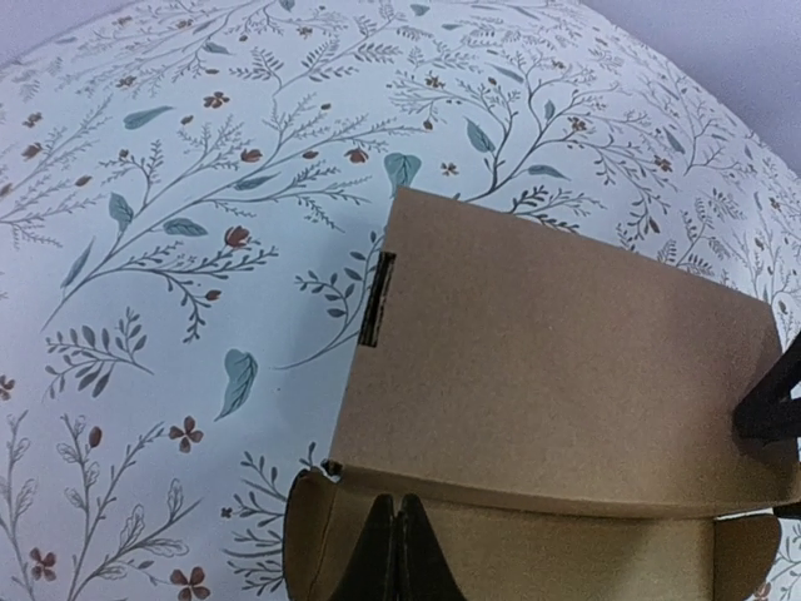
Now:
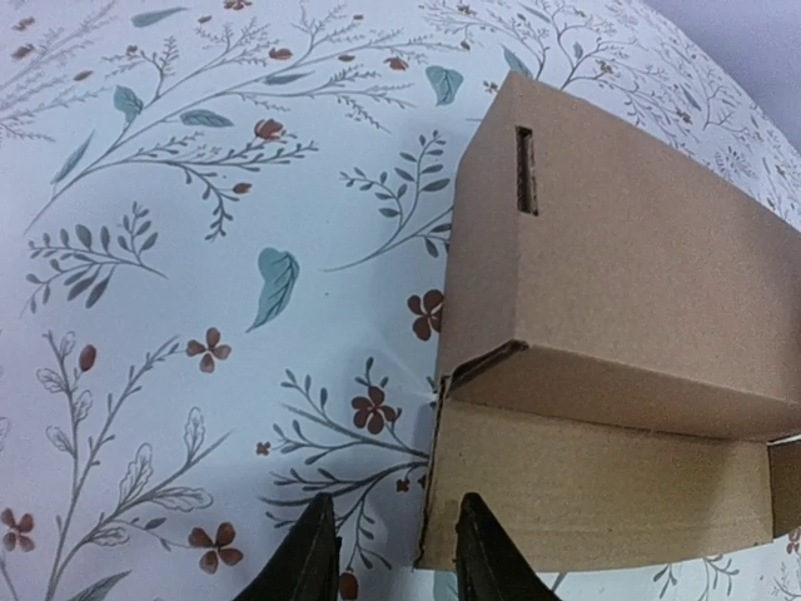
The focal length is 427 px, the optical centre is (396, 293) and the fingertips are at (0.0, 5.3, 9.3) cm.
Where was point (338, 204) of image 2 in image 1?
[292, 307]
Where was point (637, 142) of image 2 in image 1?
[527, 242]
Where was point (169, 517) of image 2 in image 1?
[156, 561]
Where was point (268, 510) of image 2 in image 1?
[229, 559]
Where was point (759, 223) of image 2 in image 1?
[688, 303]
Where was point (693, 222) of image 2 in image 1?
[581, 323]
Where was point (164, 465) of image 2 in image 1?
[153, 521]
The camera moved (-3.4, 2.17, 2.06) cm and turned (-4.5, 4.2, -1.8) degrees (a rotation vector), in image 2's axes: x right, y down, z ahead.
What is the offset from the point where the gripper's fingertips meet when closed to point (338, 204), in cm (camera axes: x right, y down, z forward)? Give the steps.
In image 1: (292, 307)
Lens distortion: small
Corrected for the turn = (292, 307) rotated by (4.5, -4.2, 1.8) degrees = (258, 270)
Shift in x = 258 - 338 = -80 px
Pixels from centre = 258 - 396 = -138 px
Depth = (focal length * move right - pixels from centre * move ahead) / shift = (427 * (-3.4) - (-138) * 2.06) / (-80) = (-1451.8 - (-284.28)) / (-80) = -1167.52 / (-80) = 14.6 cm
Right of the camera = (x - centre x) * depth / focal length = (338 - 396) * 14.6 / 427 = -2.0 cm
Down from the camera = (y - centre y) * depth / focal length = (204 - 293) * 14.6 / 427 = -3.0 cm
Offset = (right, down, depth) - fingertips = (-2.0, -3.0, 14.6) - (0.0, 5.3, 9.3) = (-2.0, -8.3, 5.3) cm
Between the fingers? no
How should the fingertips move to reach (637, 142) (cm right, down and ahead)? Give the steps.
In image 1: (527, 242)
Lens distortion: too large to triangulate
Estimated depth ~ 11.5 cm
Right of the camera ~ 7.6 cm
Down from the camera ~ -4.8 cm
Offset = (right, down, depth) - fingertips = (7.6, -4.8, 11.5) - (0.0, 5.3, 9.3) = (7.6, -10.1, 2.2) cm
Between the fingers? no
